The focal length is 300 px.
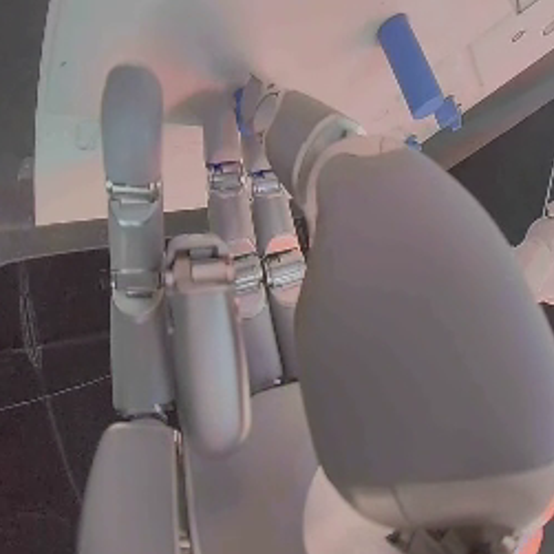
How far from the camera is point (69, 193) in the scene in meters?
0.16

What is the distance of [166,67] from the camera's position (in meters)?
0.11

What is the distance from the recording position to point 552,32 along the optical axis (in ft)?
0.52

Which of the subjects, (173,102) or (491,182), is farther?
(491,182)

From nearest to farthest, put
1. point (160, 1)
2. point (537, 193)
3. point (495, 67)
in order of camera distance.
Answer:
point (160, 1)
point (495, 67)
point (537, 193)

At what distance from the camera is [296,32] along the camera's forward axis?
11.6cm

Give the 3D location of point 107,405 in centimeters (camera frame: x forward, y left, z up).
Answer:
(68.5, 42.5, -26.6)

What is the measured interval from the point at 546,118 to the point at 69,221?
0.88 m

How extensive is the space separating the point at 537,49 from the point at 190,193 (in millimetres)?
359

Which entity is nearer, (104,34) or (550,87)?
(104,34)

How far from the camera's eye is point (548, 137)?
478 mm

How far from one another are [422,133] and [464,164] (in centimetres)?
46.7

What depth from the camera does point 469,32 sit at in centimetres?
14.3

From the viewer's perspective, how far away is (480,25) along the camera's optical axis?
13.7 centimetres

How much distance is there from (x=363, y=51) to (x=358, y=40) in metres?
0.01

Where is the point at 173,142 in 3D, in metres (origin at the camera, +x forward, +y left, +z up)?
(0.161, 0.062, 0.059)

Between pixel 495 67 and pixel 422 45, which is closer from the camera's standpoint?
pixel 422 45

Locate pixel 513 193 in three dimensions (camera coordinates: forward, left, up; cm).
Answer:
(56.5, -57.6, 14.4)

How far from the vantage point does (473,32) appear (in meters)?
0.14

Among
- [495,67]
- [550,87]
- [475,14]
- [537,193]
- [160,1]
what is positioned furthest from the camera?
[537,193]

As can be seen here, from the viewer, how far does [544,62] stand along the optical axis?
0.23 metres

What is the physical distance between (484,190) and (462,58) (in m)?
0.58

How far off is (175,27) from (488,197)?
2.547 feet
